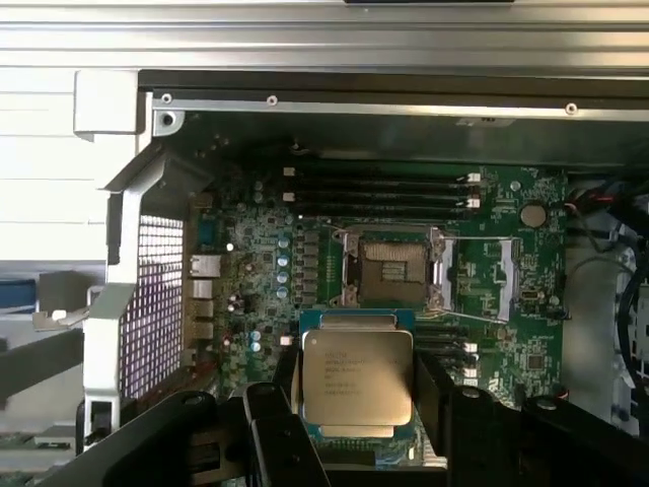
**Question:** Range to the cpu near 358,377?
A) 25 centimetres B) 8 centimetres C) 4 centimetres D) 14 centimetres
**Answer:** D

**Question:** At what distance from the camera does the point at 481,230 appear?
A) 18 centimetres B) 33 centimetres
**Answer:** B

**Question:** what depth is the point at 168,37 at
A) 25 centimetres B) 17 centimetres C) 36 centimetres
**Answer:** C

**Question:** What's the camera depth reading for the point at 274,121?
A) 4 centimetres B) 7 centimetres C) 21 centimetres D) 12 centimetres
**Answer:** C

